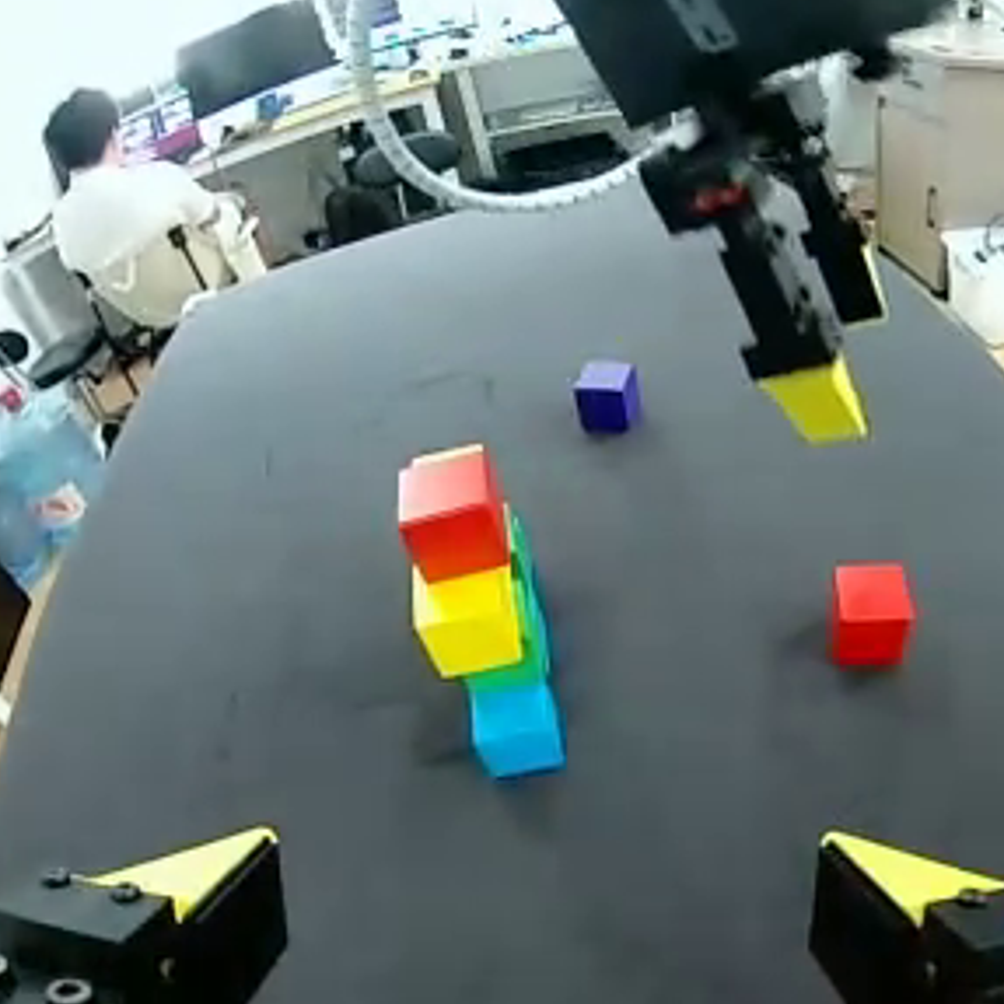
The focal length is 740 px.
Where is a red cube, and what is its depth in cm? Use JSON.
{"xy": [872, 613], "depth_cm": 27.9}
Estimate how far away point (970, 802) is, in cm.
24.4
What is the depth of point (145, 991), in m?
0.07
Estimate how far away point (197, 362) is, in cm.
65.0
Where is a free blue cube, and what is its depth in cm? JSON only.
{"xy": [515, 718], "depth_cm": 28.0}
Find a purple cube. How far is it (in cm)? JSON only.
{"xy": [606, 400], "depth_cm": 41.9}
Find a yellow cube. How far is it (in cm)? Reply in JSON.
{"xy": [467, 613], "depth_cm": 24.4}
